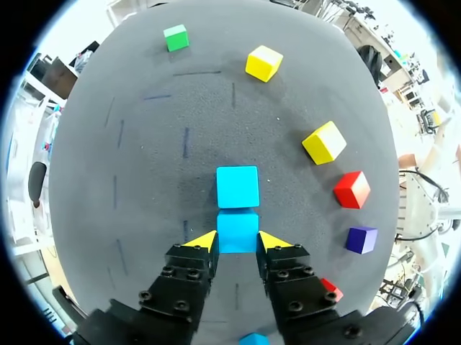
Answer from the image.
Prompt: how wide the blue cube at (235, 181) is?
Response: approx. 30 mm

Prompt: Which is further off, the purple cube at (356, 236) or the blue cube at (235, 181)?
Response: the purple cube

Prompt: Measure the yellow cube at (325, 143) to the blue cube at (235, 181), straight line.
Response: approx. 90 mm

